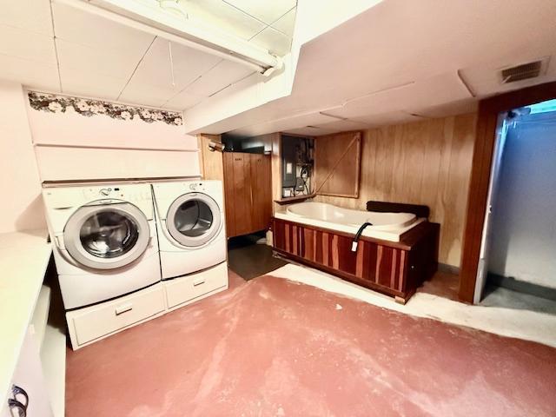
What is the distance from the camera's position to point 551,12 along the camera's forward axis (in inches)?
30.0

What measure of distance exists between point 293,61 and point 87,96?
2.22 m

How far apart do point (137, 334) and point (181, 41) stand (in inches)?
81.1

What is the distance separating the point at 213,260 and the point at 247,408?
1301mm

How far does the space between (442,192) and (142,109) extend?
144 inches

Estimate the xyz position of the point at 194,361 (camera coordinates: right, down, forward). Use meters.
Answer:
(-0.57, 1.05, 1.52)

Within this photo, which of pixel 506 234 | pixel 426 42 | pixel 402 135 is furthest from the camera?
pixel 402 135

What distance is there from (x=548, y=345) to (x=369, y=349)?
4.16 feet

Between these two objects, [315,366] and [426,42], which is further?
[315,366]

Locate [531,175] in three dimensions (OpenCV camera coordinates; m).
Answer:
(2.45, -0.32, 2.16)

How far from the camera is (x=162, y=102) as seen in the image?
2404 mm

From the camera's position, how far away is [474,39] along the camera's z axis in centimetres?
93

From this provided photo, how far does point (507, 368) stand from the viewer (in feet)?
4.64

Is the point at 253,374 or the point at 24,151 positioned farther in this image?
the point at 24,151

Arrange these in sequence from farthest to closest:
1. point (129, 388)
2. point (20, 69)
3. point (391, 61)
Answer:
point (20, 69), point (129, 388), point (391, 61)

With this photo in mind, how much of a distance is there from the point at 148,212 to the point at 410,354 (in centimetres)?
223

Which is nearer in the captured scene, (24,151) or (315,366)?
(315,366)

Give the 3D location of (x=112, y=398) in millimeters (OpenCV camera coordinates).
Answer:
(-956, 1097, 1288)

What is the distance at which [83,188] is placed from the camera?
1554 millimetres

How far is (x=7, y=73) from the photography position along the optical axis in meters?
1.66

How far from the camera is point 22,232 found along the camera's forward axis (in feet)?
6.34

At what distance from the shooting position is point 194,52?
1358 millimetres

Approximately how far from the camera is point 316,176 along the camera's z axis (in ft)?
13.1
